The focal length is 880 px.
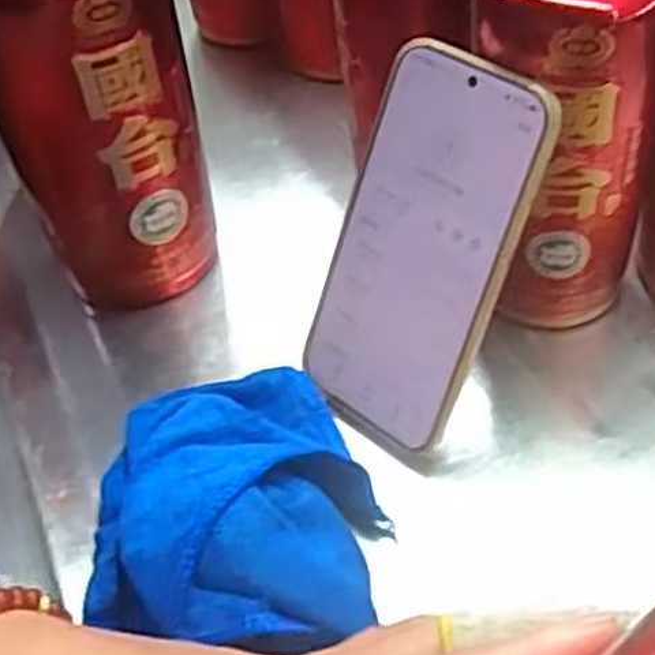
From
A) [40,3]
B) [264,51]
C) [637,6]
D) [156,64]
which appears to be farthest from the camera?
[264,51]

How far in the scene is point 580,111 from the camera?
315 millimetres

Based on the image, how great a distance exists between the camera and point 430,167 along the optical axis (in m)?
0.337

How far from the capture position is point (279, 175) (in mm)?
519

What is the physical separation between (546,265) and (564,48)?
0.108 metres

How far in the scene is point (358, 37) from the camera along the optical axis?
41.6 cm

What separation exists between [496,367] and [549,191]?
0.090 meters

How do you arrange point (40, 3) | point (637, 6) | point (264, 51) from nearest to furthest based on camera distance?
point (637, 6) → point (40, 3) → point (264, 51)

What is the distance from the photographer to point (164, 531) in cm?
31.5

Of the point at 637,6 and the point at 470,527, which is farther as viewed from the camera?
the point at 470,527

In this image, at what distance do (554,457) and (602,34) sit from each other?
17.6 cm

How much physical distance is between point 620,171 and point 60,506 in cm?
25.7

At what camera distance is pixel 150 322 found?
1.465 feet

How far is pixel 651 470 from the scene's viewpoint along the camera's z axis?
0.359 metres

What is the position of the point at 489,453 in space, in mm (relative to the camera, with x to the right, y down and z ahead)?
(69, 53, 378)

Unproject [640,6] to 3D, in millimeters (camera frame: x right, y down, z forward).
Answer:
(111, -115, 293)

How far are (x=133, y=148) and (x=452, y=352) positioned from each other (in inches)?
6.23

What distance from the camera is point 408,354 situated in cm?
36.0

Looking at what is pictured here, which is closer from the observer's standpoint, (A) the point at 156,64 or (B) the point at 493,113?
(B) the point at 493,113

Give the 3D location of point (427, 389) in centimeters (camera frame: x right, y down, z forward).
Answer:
(4.1, 2.4, 35.9)

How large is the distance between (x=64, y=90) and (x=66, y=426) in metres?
0.141

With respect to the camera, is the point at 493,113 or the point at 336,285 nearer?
the point at 493,113

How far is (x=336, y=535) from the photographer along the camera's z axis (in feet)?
1.032
